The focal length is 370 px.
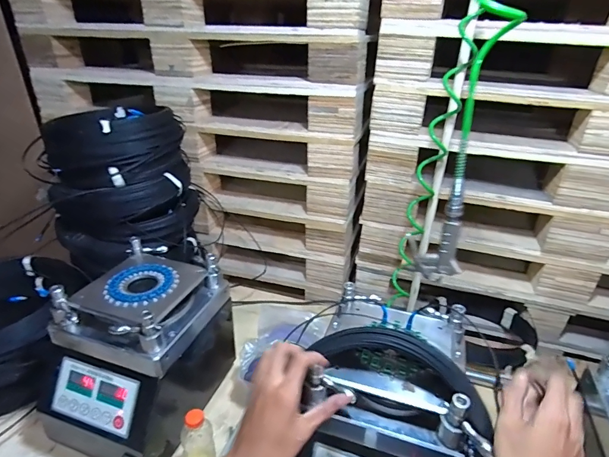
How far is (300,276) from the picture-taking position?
120.0cm

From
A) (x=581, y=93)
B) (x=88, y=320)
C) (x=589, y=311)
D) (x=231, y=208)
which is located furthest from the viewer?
(x=231, y=208)

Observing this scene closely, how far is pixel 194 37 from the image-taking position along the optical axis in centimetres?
98.3

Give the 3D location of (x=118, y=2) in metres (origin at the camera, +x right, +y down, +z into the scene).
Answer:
(-0.625, -0.760, 1.271)

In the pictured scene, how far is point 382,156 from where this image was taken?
3.041 ft

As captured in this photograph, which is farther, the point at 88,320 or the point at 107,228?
the point at 107,228

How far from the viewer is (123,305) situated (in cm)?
62.1

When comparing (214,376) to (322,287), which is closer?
(214,376)

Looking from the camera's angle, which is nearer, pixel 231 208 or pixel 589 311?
pixel 589 311

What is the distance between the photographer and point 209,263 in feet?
2.321

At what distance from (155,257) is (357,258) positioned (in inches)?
21.46

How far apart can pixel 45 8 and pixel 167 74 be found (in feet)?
1.620

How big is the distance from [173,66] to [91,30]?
251 millimetres

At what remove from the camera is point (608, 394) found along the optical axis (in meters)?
0.511

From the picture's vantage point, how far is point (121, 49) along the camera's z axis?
5.011 ft

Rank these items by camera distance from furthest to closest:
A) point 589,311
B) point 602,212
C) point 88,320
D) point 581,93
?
point 589,311
point 602,212
point 581,93
point 88,320

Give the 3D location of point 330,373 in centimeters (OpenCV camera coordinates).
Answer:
(3.6, 19.9, 51.2)

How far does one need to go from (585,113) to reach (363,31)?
532 millimetres

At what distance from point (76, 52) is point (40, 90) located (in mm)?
209

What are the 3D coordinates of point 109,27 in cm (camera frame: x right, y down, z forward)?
(-54.5, -56.1, 105.8)

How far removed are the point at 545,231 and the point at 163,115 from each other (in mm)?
977

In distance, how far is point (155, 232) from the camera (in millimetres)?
931

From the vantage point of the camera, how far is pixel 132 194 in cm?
89.7
